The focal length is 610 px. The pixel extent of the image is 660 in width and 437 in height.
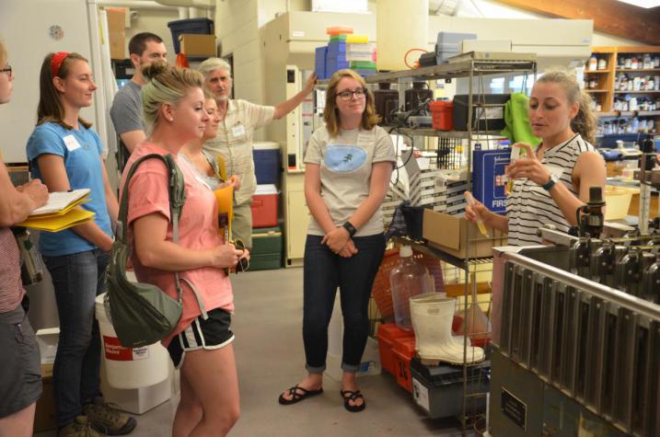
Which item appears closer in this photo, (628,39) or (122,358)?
(122,358)

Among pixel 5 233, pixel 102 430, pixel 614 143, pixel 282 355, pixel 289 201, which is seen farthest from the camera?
pixel 614 143

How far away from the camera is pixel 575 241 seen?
1.37 m

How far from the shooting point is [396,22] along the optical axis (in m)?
3.86

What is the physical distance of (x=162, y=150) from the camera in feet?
5.70

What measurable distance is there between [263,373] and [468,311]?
1204mm

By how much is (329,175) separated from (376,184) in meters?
0.24

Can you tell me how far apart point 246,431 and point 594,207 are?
1.97m

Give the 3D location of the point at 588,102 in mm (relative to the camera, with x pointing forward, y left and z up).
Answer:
(2314, -989, 444)

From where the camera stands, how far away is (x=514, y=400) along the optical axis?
55.7 inches

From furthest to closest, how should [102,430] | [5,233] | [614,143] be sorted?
[614,143] → [102,430] → [5,233]

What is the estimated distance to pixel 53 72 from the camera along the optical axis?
2385mm

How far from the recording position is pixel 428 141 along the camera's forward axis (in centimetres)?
491

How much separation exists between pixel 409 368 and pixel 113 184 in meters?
2.20

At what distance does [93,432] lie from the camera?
2553 millimetres

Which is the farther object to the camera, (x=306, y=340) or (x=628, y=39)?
(x=628, y=39)

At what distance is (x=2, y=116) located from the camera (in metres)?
3.22

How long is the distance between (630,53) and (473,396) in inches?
304

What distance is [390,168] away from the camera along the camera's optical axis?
9.41 ft

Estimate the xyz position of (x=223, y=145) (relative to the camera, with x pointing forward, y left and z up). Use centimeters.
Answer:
(339, 60, 41)

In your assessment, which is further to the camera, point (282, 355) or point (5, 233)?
point (282, 355)

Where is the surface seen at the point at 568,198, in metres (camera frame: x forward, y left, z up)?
(2.00, -0.79, 0.07)

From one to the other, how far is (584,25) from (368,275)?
4723mm
